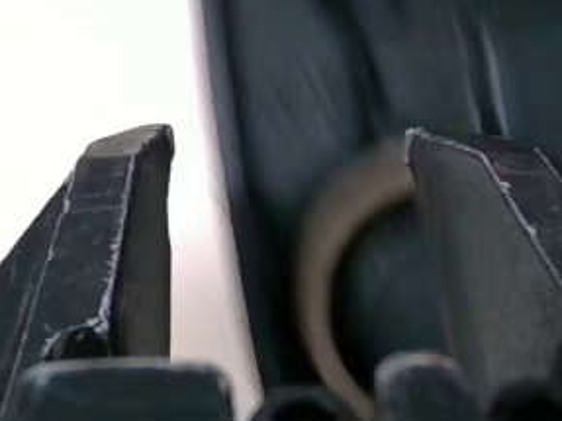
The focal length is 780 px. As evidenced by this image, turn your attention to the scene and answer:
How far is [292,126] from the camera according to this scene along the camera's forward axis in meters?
0.145

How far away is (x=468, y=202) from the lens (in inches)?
3.77

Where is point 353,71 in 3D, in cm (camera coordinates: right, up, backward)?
(1.4, 2.6, -14.3)

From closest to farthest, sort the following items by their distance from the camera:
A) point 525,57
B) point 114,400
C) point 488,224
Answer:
point 114,400 → point 488,224 → point 525,57

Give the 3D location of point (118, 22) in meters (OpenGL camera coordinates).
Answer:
(-0.032, 0.038, -0.150)

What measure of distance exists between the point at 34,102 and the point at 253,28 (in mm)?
46

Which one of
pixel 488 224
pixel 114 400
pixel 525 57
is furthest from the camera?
pixel 525 57

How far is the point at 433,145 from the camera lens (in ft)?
0.392

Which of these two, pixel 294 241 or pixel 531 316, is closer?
pixel 531 316

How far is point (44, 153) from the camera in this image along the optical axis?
149 mm

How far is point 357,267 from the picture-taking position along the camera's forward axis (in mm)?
141

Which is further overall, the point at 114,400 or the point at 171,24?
the point at 171,24

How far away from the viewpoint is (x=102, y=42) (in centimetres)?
15.0

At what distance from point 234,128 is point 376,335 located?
4.6 centimetres

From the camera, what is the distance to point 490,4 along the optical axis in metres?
0.137

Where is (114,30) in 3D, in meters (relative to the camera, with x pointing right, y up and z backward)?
(-0.033, 0.036, -0.150)

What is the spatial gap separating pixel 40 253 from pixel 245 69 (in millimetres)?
82

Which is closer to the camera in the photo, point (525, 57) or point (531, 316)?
point (531, 316)

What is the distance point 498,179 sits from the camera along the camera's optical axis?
0.271 ft

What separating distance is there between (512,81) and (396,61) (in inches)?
0.81

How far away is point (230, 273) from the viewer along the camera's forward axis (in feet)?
0.471

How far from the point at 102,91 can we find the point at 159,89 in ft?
0.038
